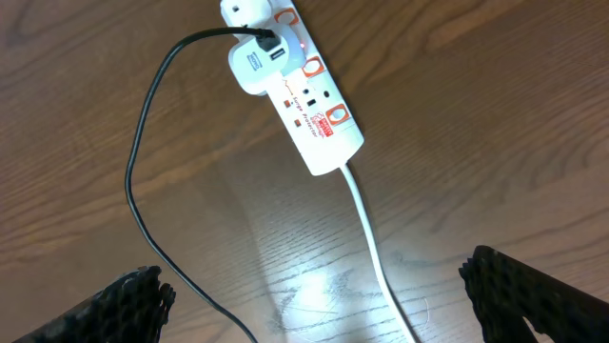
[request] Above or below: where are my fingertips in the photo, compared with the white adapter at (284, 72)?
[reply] Below.
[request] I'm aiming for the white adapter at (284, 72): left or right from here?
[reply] Left.
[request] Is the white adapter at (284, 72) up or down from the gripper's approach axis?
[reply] Up.
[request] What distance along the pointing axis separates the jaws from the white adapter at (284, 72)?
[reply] Around 8.9 in.
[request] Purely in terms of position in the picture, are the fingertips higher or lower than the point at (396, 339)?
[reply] Higher.
